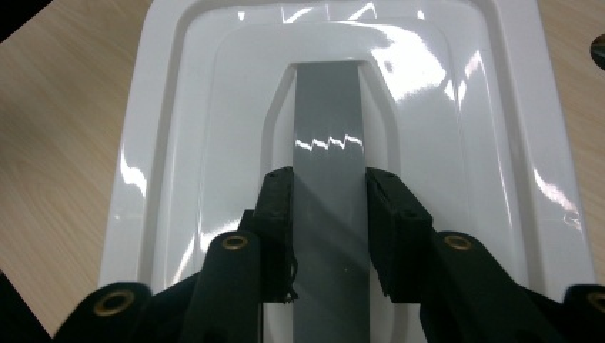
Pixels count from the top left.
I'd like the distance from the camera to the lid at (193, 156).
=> 17.2 cm.
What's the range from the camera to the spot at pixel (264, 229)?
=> 7.5 cm.
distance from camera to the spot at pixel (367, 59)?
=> 17.5 cm.
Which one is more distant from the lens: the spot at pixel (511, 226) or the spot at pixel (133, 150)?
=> The spot at pixel (133, 150).
